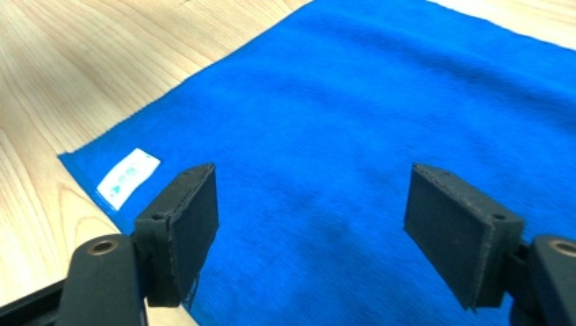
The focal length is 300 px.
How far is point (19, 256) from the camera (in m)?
0.155
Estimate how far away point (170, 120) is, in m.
0.197
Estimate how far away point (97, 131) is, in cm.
19.9
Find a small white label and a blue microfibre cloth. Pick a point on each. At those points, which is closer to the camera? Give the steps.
Small white label: pixel (132, 171), depth ≈ 17.5 cm
Blue microfibre cloth: pixel (378, 84), depth ≈ 20.1 cm
Compare the depths: 17.5 < 20.1
Closer: small white label
